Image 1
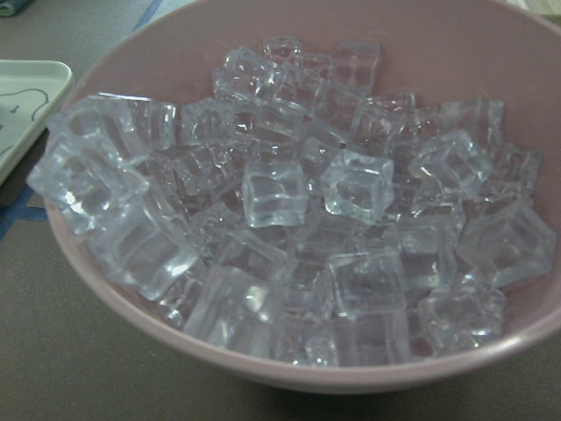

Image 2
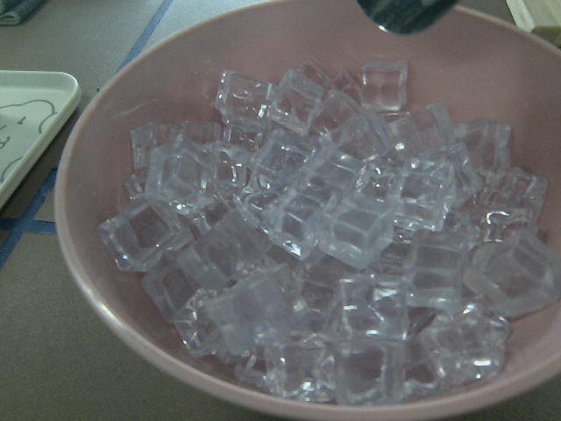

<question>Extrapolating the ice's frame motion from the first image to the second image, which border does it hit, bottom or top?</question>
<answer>top</answer>
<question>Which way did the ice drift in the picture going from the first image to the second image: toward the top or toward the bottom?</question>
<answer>toward the top</answer>
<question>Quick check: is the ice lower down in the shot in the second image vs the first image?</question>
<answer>no</answer>
